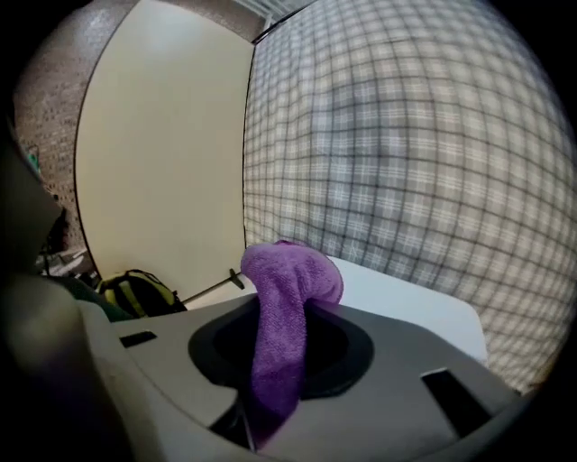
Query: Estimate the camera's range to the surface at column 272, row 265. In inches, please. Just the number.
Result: 3.8
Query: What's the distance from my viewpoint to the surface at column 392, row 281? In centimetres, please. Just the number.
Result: 23.7
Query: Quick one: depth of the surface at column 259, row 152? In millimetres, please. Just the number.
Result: 662
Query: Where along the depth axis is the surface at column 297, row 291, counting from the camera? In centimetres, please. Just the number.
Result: 8.9
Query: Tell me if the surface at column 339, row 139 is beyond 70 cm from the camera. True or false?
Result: false
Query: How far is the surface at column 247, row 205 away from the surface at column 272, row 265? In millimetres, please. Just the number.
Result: 813
